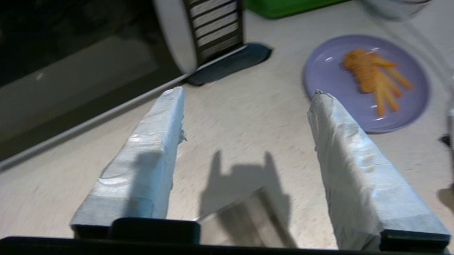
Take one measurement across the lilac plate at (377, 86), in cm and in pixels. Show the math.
Real span: about 19.5 cm
Opposite edges: (315, 49), (422, 113)
Apparent span = sqrt((422 - 315)^2 + (113 - 49)^2) = 125 px
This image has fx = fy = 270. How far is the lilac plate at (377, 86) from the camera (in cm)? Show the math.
Depth = focal length * real span / apparent span = 270 * 19.5 / 125 = 42.1 cm
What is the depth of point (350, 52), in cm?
45.4
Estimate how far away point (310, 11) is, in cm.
54.9
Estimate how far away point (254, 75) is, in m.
0.482
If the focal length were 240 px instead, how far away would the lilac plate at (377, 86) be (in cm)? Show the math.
Depth = focal length * real span / apparent span = 240 * 19.5 / 125 = 37.4 cm
